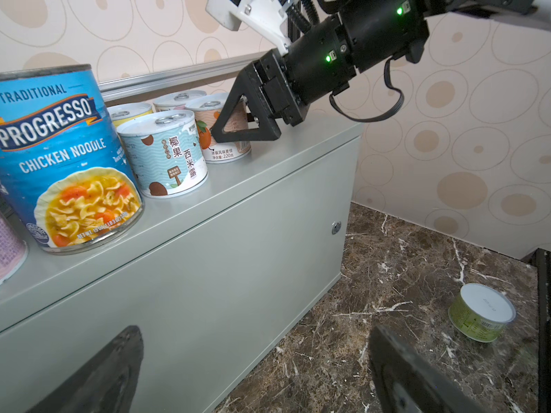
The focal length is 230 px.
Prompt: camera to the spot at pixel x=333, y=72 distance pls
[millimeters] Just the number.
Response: 214

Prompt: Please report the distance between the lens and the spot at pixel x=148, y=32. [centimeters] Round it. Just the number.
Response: 45

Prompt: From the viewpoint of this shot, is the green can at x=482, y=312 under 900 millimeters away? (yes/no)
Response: Yes.

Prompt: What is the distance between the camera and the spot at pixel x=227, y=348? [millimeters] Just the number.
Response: 337

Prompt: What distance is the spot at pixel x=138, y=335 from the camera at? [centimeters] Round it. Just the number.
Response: 9

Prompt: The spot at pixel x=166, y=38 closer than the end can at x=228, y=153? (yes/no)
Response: No.

